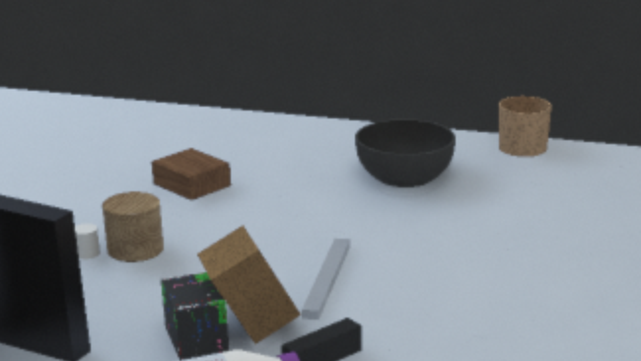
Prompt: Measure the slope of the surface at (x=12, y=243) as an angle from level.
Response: About 90°.

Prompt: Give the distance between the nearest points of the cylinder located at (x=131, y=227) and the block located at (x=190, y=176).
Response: About 98 millimetres.

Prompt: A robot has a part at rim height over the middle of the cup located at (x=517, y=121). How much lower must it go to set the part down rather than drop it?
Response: About 49 millimetres.

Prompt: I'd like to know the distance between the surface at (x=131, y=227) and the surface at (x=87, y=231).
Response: About 47 millimetres.

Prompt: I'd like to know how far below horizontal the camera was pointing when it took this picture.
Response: About 23°.

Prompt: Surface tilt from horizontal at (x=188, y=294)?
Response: About 0°.

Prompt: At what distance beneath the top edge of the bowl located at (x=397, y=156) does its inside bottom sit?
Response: About 43 millimetres.

